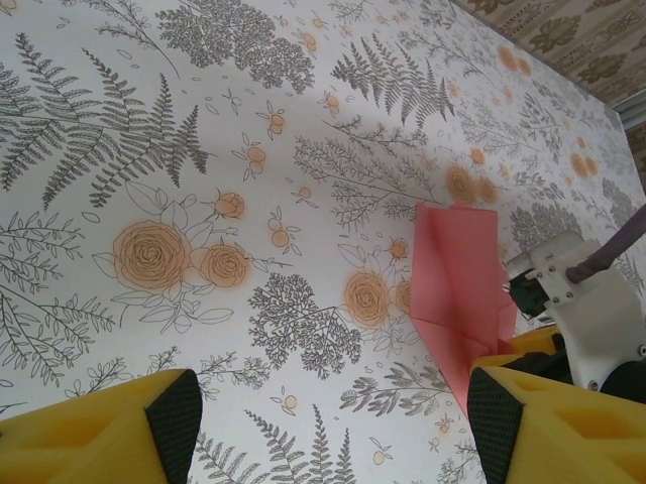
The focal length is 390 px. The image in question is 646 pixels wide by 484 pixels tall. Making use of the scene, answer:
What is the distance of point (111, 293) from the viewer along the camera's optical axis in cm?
20.1

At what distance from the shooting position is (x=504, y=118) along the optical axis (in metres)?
0.476

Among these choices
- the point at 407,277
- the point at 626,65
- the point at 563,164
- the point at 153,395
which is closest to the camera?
the point at 153,395

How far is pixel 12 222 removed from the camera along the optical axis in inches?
7.37

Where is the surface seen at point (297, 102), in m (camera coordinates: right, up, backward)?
(-0.023, 0.110, -0.307)

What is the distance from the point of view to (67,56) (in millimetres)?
224

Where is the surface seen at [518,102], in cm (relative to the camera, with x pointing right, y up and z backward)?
(25.1, 18.4, -51.1)

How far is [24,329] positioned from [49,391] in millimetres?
31

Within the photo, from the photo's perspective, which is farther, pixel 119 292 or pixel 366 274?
pixel 366 274

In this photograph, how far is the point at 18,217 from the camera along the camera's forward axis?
189 millimetres

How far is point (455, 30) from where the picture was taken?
0.477m

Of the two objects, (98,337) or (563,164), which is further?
(563,164)

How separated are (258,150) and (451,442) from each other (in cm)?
25.4

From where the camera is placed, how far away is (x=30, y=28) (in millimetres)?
218

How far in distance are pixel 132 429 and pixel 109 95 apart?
0.737 ft

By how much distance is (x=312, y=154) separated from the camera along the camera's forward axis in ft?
0.981

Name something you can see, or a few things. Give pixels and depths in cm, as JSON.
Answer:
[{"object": "paper plane", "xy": [458, 287], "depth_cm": 31.2}]

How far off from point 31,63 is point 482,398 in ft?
0.880
